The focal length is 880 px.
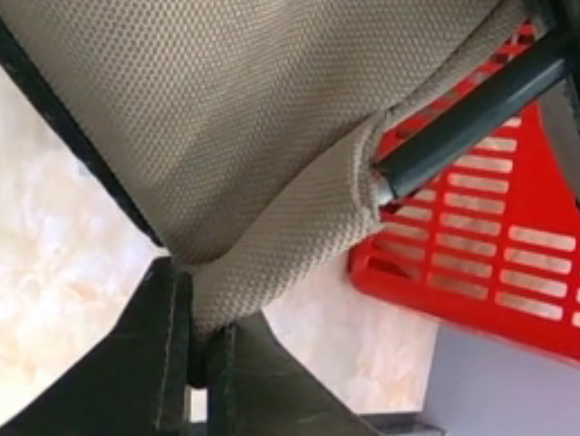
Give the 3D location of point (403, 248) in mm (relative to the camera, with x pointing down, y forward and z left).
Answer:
(21, 655, -81)

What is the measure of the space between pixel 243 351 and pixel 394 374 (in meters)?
0.729

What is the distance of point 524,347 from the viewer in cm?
61.0

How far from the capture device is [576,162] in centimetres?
14.5

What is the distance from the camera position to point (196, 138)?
12.7 cm

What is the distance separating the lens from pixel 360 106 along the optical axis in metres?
0.133

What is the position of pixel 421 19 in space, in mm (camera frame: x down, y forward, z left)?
(-29, 130, -19)

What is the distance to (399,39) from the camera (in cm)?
13.1

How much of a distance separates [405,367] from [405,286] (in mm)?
210

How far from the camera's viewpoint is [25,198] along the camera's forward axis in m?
0.372

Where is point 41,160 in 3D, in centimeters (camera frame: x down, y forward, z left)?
(-2.5, 37.7, 11.0)

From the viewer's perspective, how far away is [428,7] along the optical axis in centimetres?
13.0

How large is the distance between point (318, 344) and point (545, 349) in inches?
6.27

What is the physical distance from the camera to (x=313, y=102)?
0.429 feet

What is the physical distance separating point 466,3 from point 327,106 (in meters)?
0.025

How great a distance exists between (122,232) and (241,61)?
323 mm

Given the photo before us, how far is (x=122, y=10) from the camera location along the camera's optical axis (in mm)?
109

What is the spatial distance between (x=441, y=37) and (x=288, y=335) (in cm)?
49.5
